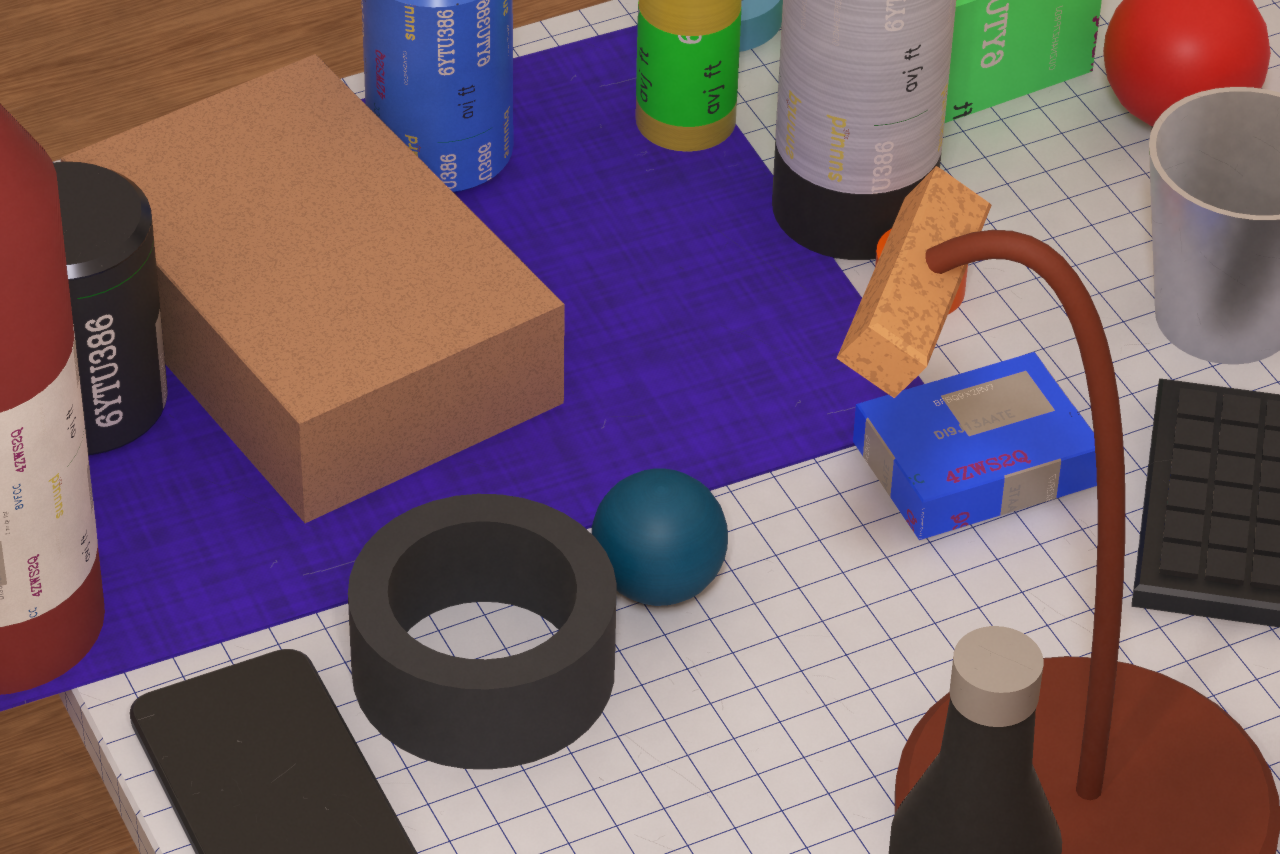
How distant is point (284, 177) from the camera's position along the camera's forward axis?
172.7 centimetres

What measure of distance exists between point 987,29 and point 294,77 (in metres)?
0.33

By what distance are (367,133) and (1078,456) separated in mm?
350

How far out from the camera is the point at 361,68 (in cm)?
302.9

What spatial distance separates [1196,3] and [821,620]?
14.97 inches

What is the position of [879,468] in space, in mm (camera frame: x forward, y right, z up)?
(1678, 103, -18)

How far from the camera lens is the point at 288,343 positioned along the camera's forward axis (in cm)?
165.0

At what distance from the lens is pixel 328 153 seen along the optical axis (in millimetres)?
1739

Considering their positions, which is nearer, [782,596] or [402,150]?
[782,596]

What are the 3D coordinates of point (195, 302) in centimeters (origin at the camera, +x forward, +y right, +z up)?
(166.7, -18.9, 5.3)

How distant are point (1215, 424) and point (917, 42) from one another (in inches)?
8.28

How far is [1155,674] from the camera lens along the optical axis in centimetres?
158.5

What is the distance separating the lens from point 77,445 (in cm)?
153.4

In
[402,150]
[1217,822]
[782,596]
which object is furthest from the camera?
[402,150]

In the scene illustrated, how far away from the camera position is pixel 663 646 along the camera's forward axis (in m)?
1.61

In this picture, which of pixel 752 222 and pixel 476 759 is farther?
pixel 752 222

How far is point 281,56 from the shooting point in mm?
3038
